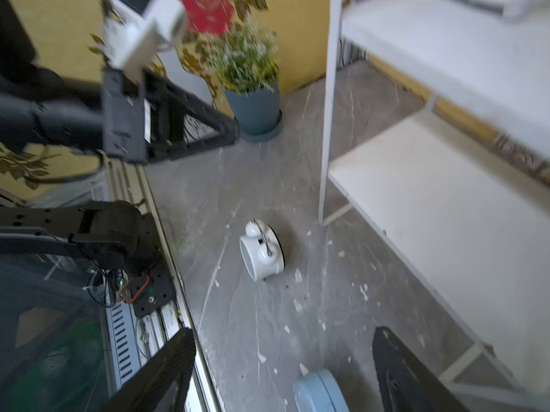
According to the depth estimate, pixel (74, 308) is 451mm from the camera.
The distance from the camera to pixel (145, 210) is 544mm.
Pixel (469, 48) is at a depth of 147mm.
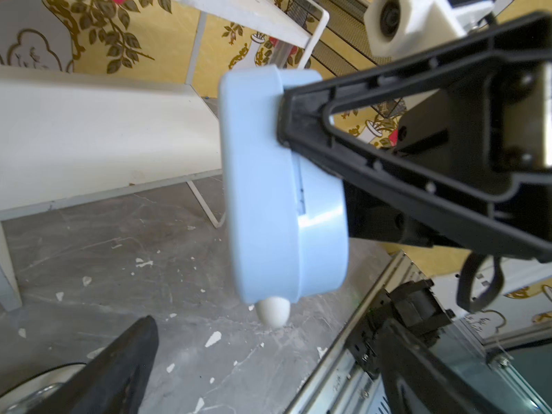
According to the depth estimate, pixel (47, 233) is 304mm from the camera.
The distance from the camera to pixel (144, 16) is 509mm.
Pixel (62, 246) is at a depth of 304mm.
